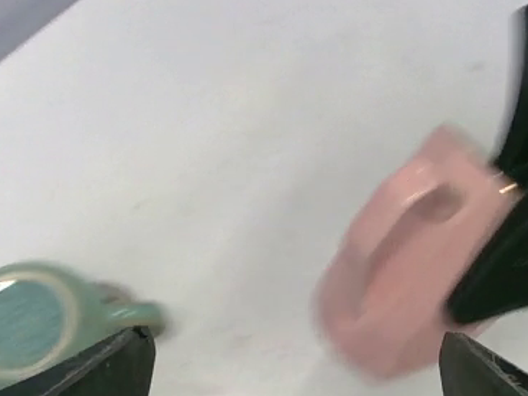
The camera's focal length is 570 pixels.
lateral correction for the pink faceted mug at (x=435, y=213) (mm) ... right by 52
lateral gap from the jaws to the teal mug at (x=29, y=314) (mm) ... left by 178
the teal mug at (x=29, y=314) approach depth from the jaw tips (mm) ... 126
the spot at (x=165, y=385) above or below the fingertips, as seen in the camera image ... below
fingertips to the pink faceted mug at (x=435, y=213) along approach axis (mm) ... 80
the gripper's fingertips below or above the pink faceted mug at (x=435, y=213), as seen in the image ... below
